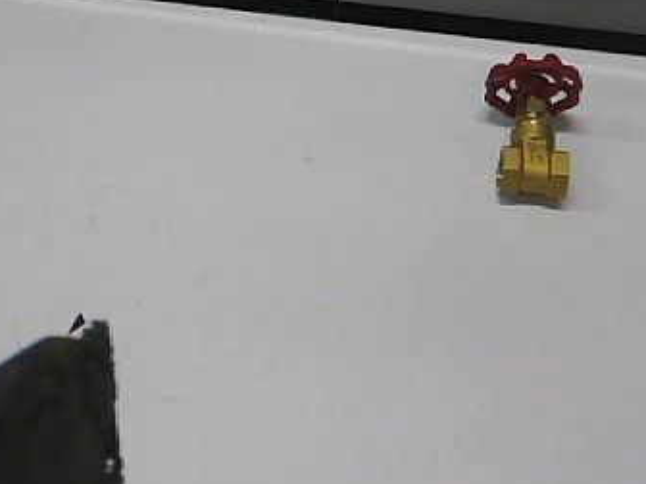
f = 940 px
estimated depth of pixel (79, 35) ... 54.3 cm
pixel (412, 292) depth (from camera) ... 43.1 cm
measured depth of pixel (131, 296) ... 42.7 cm
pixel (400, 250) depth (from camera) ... 44.6 cm
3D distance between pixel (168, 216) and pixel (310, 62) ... 13.4 cm
